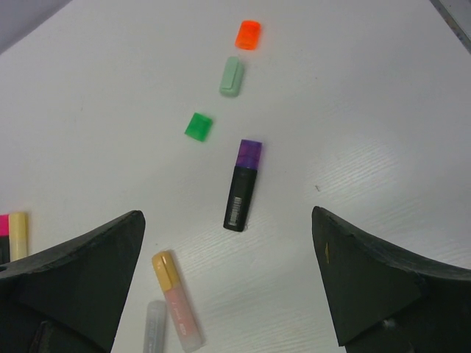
Does the purple cap at (251,148) fit in 10 mm of space side to side? Write 1 for yes and 0 for no.
0
Tell me the distance between the camera and the yellow cap at (163,261). Answer in a sentence.
The distance between the lens and the yellow cap at (163,261) is 345 mm.
The orange cap at (249,32) is how far from the purple cap at (251,148)? Answer in a sentence.
Between the purple cap at (251,148) and the orange cap at (249,32), the distance is 149 mm.
What would you say the width of the orange cap at (249,32) is? Answer in a sentence.
The orange cap at (249,32) is roughly 26 mm across.
